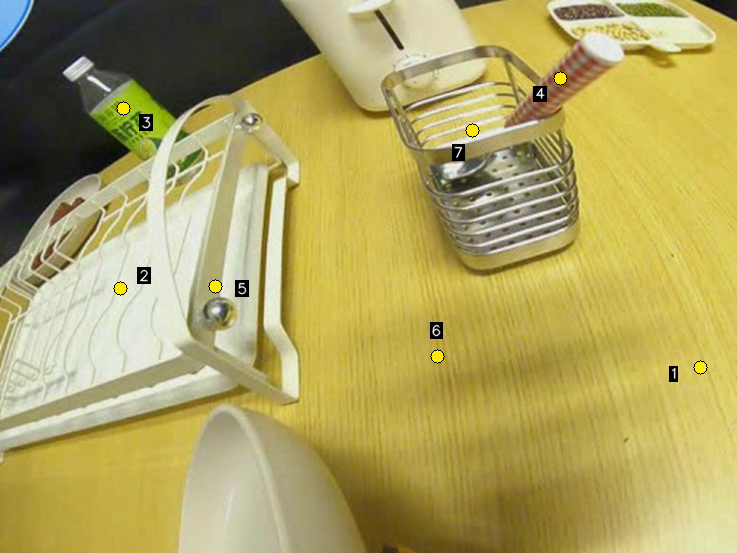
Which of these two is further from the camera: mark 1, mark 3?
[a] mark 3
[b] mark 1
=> [a] mark 3
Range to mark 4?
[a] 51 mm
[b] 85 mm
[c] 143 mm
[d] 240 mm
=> [c] 143 mm
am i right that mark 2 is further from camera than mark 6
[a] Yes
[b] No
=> [a] Yes
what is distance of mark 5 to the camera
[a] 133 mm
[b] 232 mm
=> [b] 232 mm
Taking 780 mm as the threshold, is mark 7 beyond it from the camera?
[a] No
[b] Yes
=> [a] No
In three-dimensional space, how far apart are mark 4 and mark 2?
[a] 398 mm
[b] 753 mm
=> [a] 398 mm
